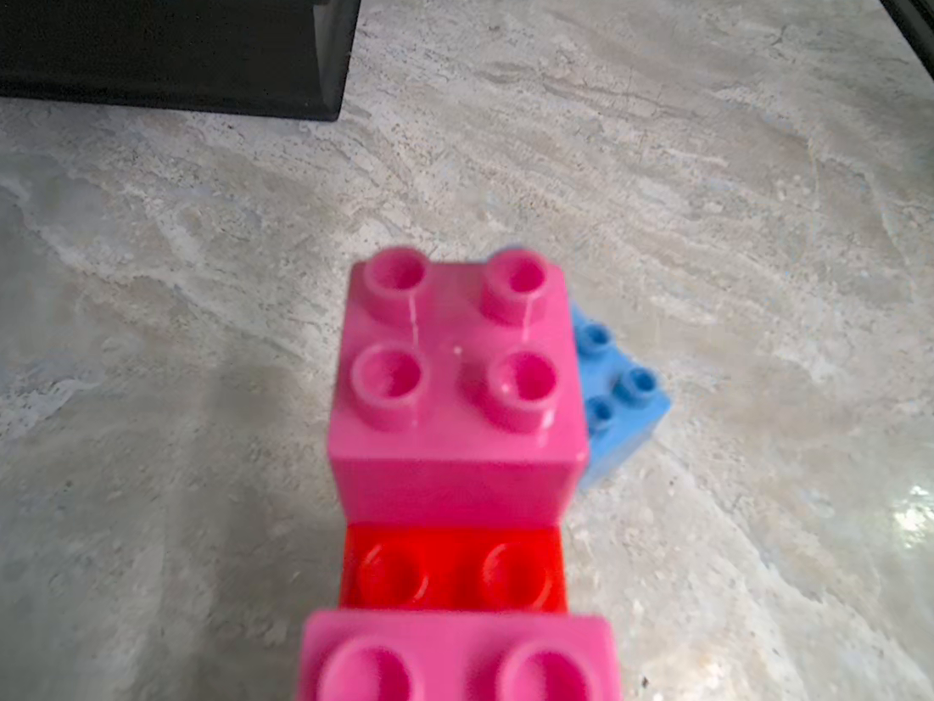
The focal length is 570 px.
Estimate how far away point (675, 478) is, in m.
0.15
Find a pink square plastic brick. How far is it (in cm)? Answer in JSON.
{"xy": [455, 419], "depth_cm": 7.1}
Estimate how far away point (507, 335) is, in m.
0.08
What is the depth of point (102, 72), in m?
0.22
